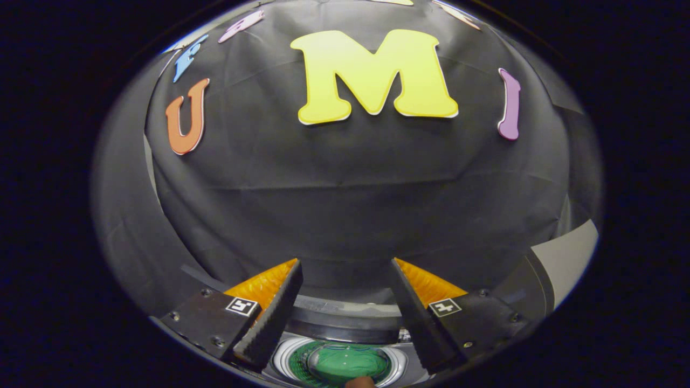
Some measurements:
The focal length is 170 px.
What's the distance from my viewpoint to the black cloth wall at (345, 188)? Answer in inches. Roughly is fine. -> 16 in.
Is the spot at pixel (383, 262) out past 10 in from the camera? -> Yes.
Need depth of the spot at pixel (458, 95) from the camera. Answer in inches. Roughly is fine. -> 11 in.
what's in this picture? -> A fisheye view past two gripper fingers with orange inner parts, facing black fabric with colorful letters on it, including a yellow M, an orange U and a blue F.
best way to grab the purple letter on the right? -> Pinch its narrow stem from both sides, gently.
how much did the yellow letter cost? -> Can't tell from a photo.
